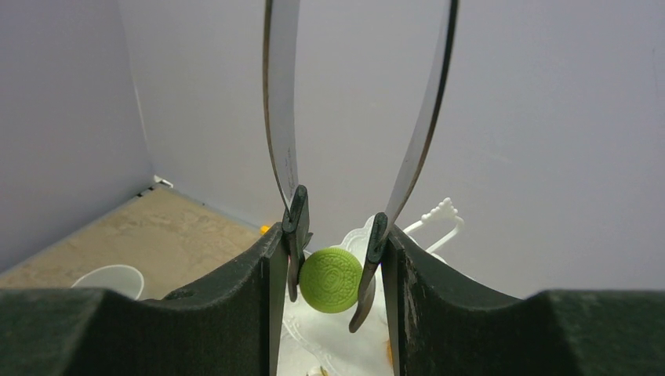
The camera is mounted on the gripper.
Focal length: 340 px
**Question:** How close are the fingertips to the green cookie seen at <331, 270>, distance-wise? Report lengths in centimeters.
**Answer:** 2.4 centimeters

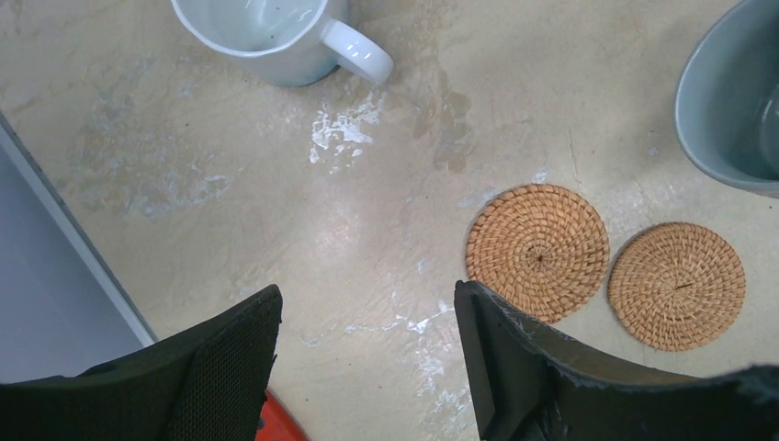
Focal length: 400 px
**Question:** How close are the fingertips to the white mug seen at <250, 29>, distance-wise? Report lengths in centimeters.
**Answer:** 23.6 centimeters

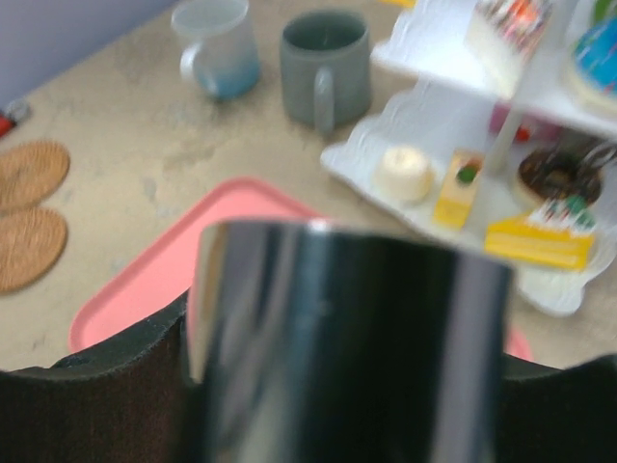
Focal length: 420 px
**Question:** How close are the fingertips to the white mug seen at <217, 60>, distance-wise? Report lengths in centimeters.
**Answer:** 38.1 centimeters

